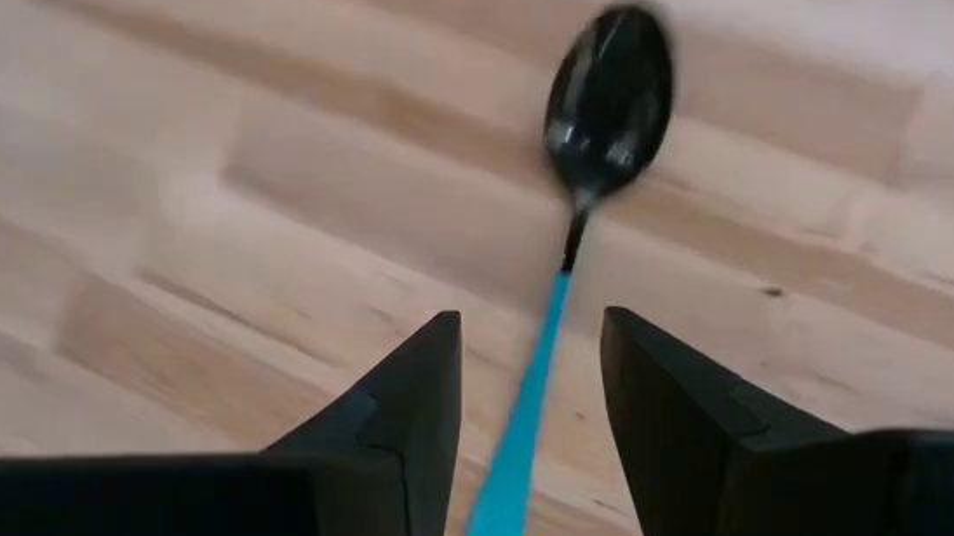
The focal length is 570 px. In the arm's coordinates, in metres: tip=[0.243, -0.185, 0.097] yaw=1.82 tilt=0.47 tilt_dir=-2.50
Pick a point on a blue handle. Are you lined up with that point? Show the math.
Blue handle: pixel (509, 522)
Going straight down, the gripper lands at: (557, 306)
Offset right in the image: about -0.018 m
Offset up in the image: about -0.077 m
Image right, in the arm's axes = (cos(yaw), sin(yaw)) = (cos(1.82), sin(1.82)) = (-0.247, 0.969)
Image up, in the arm's axes = (-sin(yaw), cos(yaw)) = (-0.969, -0.247)
Move = offset right * image right + offset up * image up = -0.018 * (-0.247, 0.969) + (-0.077) * (-0.969, -0.247) = (0.079, 0.002) m
Goal = tip + move = (0.243, -0.185) + (0.079, 0.002) = (0.322, -0.183) m
Length of the move = sqrt(0.079^2 + 0.002^2) = 0.079 m
Lined up (within 0.02 m)? 0.079 >= 0.02, so no
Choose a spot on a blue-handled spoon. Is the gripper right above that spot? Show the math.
Blue-handled spoon: pixel (610, 103)
Going straight down, the gripper lands at: (557, 306)
Offset right in the image: about 0.019 m
Offset up in the image: about 0.065 m
Image right, in the arm's axes = (cos(yaw), sin(yaw)) = (cos(1.82), sin(1.82)) = (-0.247, 0.969)
Image up, in the arm's axes = (-sin(yaw), cos(yaw)) = (-0.969, -0.247)
Move = offset right * image right + offset up * image up = 0.019 * (-0.247, 0.969) + 0.065 * (-0.969, -0.247) = (-0.068, 0.002) m
Goal = tip + move = (0.243, -0.185) + (-0.068, 0.002) = (0.175, -0.183) m
Length of the move = sqrt((-0.068)^2 + 0.002^2) = 0.068 m
Lined up (within 0.02 m)? 0.068 >= 0.02, so no
